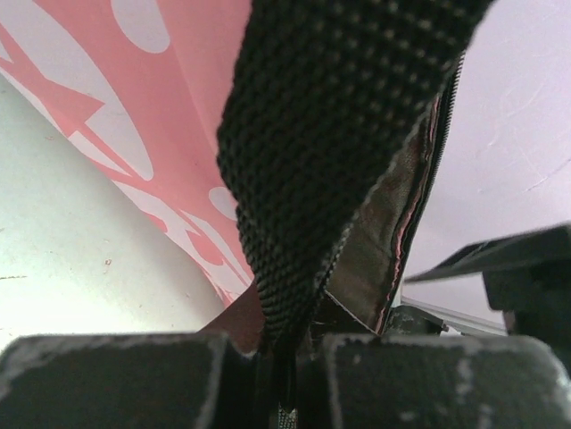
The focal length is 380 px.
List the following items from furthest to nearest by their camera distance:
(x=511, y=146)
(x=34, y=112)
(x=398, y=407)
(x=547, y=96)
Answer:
1. (x=511, y=146)
2. (x=547, y=96)
3. (x=34, y=112)
4. (x=398, y=407)

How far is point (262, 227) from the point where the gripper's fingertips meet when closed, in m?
0.082

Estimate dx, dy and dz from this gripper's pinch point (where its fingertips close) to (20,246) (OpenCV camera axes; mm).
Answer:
(-147, -1, 63)

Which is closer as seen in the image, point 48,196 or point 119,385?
point 119,385

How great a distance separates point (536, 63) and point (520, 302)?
0.425 metres

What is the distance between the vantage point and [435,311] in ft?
2.937

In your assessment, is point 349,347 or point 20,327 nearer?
point 349,347

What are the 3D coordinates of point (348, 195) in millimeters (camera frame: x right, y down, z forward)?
(10, -3, 61)

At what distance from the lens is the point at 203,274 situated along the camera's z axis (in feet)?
1.102

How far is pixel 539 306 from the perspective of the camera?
11.19 inches

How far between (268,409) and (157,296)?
259 millimetres

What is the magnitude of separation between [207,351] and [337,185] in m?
0.035

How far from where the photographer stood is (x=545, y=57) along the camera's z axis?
540mm

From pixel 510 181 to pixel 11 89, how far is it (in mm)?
707

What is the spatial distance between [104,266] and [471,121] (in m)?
0.609

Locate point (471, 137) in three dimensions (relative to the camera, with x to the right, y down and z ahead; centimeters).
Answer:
(32.1, -13.3, 65.3)

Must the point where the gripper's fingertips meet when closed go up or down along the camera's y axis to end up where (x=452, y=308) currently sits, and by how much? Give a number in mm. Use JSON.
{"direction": "down", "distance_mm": 204}

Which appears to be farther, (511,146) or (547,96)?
(511,146)

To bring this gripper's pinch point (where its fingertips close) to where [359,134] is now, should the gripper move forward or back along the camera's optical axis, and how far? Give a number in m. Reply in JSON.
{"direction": "back", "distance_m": 0.094}

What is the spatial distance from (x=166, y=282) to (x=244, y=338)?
246 millimetres

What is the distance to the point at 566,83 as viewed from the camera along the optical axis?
1.781 feet

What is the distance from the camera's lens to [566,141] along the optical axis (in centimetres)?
58.3

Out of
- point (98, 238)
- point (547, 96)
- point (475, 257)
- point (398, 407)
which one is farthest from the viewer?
point (547, 96)

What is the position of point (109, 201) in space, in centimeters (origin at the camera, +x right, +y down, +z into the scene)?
(-11.5, -0.8, 25.2)

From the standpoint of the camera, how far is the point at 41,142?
0.698 ft

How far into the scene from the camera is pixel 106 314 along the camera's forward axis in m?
0.263

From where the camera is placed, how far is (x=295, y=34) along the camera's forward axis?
0.051 m
